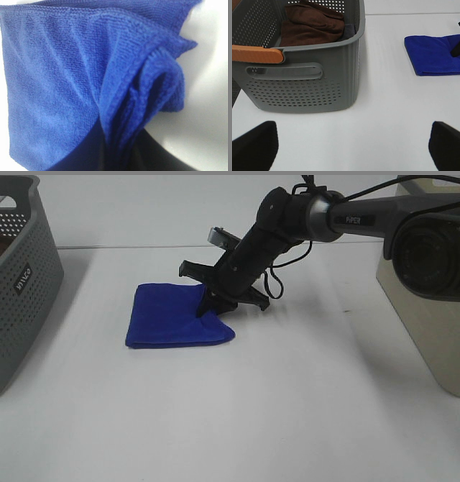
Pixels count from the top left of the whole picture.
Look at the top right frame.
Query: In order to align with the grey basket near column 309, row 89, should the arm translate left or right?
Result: left
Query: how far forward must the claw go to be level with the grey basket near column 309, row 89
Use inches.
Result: 8 inches
